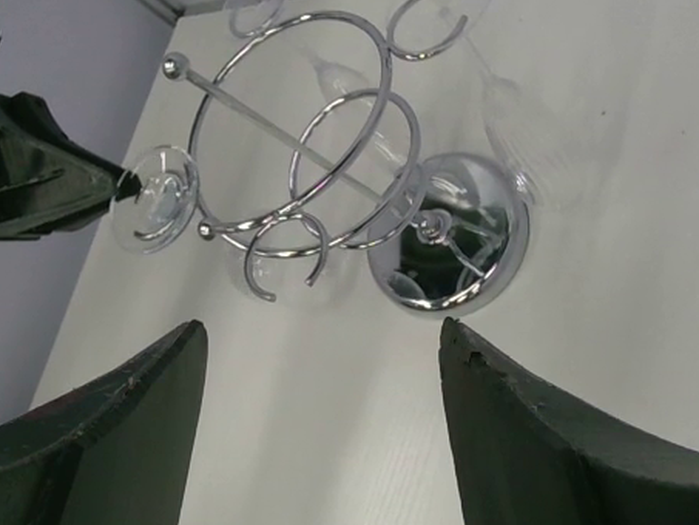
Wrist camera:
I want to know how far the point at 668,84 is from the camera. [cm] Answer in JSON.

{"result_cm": 46.2}

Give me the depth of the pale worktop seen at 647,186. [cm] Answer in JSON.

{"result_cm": 44.9}

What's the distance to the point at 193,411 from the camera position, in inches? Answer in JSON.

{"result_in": 5.3}

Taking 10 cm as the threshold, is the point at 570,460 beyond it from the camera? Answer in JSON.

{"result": false}

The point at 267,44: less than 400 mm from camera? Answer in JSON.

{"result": false}

